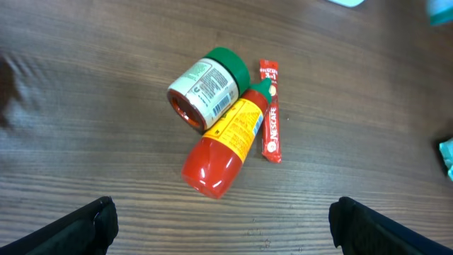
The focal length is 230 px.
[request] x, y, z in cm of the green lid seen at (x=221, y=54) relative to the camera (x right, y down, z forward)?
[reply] (-0.7, -8.5, 26.5)
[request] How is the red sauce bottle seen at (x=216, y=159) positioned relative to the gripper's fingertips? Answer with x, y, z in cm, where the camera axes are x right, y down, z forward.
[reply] (-1.0, -0.1, 14.9)
